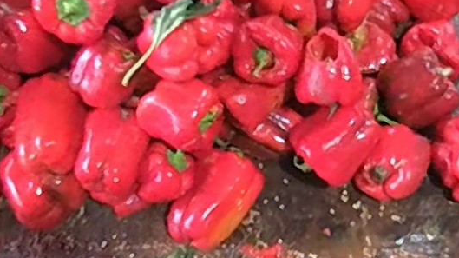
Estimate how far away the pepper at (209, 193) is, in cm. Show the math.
Edges: (244, 156), (187, 243)
Physical size ≈ 12.2 cm
Size in the image = √((244 - 187)² + (243 - 156)²) = 104 px
Focal length ≈ 560 px
Distance from the camera = focal length · physical size / size in the image = 560 · 12.2 / 104 = 65.7 cm
